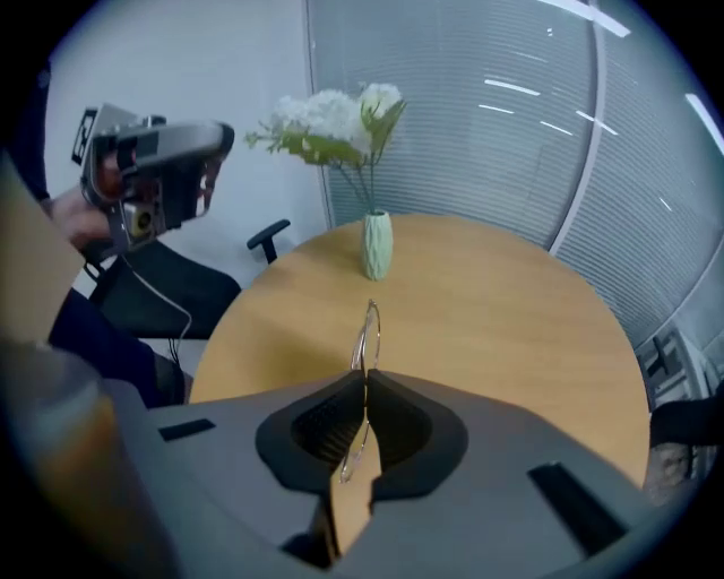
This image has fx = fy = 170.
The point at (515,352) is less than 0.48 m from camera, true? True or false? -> true
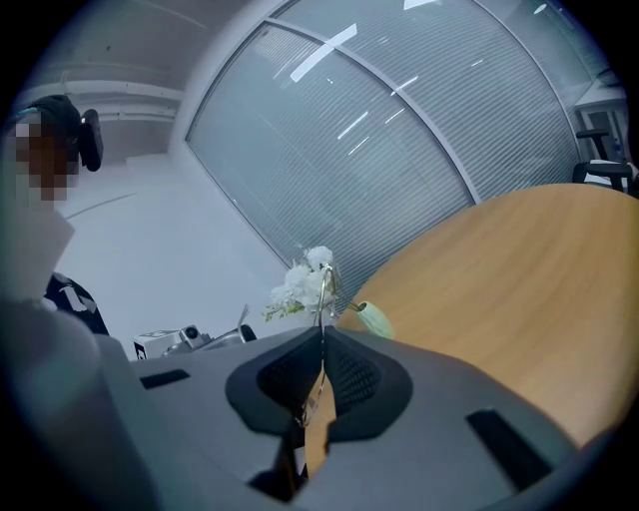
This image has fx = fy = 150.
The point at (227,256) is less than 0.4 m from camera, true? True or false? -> false
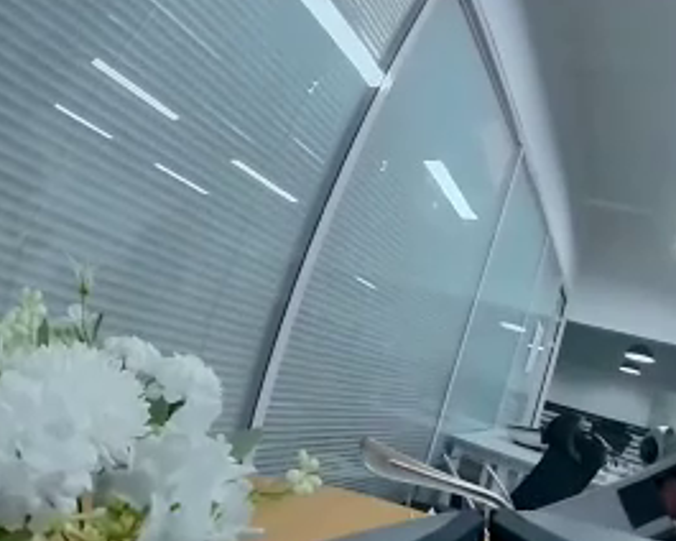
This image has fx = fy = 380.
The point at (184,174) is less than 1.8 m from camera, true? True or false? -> true
